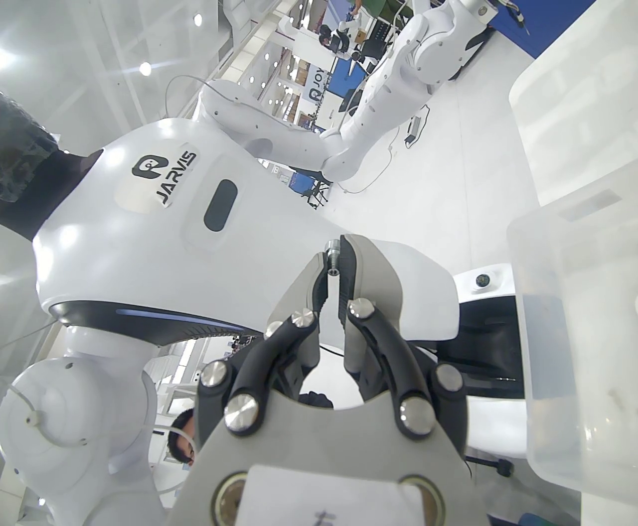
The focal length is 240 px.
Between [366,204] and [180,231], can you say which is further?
[366,204]

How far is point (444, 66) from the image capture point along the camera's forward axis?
390mm

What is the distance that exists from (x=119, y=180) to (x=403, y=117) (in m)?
0.49

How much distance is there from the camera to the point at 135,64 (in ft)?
10.95

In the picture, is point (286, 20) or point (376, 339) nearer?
point (376, 339)

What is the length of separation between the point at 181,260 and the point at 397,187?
2.46 m

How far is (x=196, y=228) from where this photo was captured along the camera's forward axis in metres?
0.25

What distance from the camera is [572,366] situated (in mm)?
283

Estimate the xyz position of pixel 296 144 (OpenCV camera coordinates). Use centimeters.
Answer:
(-6.2, -22.5, 51.0)

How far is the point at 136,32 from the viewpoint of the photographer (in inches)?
121.18

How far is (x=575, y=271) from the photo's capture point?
1.033 ft

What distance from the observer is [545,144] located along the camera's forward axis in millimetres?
408

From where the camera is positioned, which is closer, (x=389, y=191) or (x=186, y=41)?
(x=389, y=191)

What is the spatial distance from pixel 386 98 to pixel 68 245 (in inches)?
20.49

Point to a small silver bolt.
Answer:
[332,245]

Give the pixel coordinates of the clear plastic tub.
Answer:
(563, 234)

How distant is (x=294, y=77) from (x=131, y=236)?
6.43 m

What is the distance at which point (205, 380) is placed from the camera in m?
0.07

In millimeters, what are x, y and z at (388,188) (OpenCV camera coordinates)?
(677, -669, 2599)
